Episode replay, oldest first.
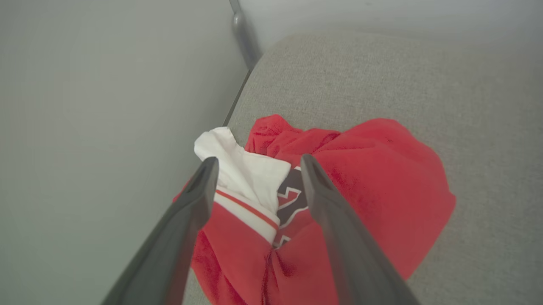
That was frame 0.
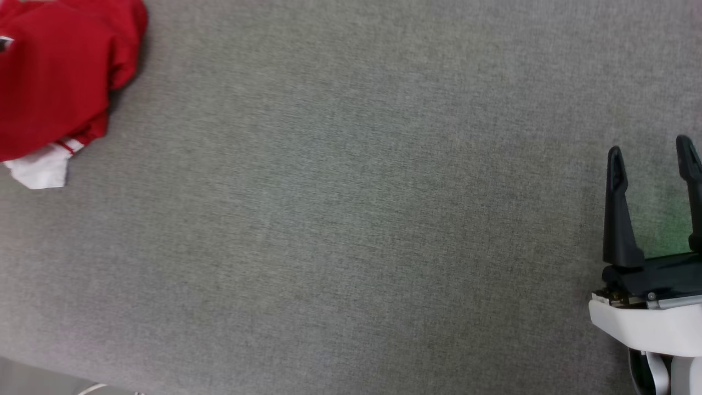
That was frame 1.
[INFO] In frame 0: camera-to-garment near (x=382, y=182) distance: 0.14 meters
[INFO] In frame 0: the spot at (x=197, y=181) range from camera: 0.09 meters
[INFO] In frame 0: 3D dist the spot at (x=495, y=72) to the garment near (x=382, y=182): 0.22 meters
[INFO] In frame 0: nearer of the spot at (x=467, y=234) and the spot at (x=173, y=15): the spot at (x=467, y=234)
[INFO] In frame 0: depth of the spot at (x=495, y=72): 0.22 meters
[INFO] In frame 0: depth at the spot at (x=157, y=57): 0.32 meters
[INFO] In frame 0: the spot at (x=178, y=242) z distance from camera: 0.06 meters
